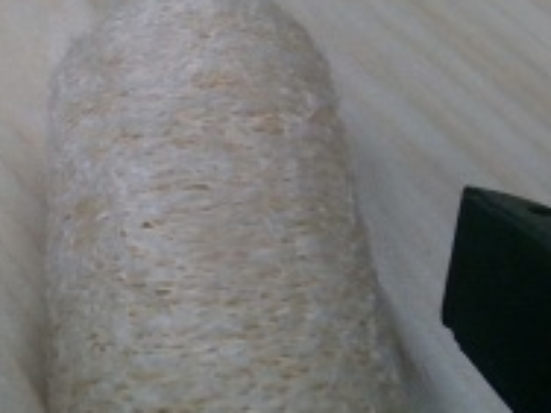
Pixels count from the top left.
Question: If I'm looking through this camera, how far away is the point at (549,367)? Answer in a sentence.
Answer: Its depth is about 8.4 cm.

Question: Depth-wise, which is further back, the point at (531,393) or the point at (441,352)? Answer in a sentence.
Answer: It would be the point at (441,352).

Question: which is deeper the point at (359,16) or the point at (86,224)
Answer in a sentence.
Answer: The point at (359,16) is the farther one.

Question: Estimate how far from the lens the point at (400,405) is. Tell me briefly.
Answer: Depth: 8.4 cm.

Question: Estimate the camera's range to the point at (148,57). Answer in a sentence.
Answer: The depth is 8.5 cm.

